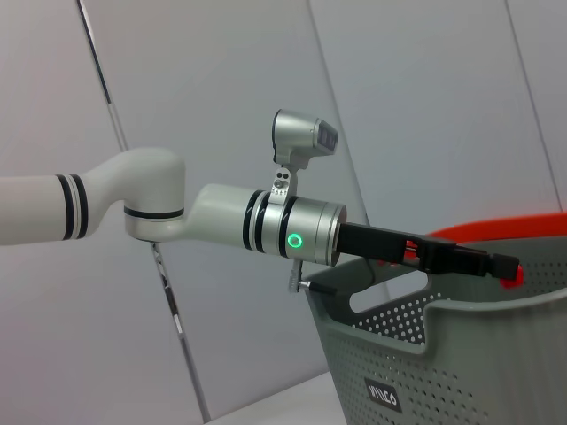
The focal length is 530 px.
Relative to the surface at x=522, y=80, how far back does the surface at x=244, y=103 sit (m)?
Answer:
0.325
Between the surface at x=456, y=94 and the surface at x=480, y=270, what's closest to the camera?
Answer:
surface at x=480, y=270
Distance of the surface at x=351, y=68 from the lens (m)?
Answer:
0.879
Depth to the surface at x=415, y=37, please. (Unit: m)
Answer:
0.725
Give me the range from the camera to the surface at x=423, y=39. (Unit: m)
Answer:
0.713
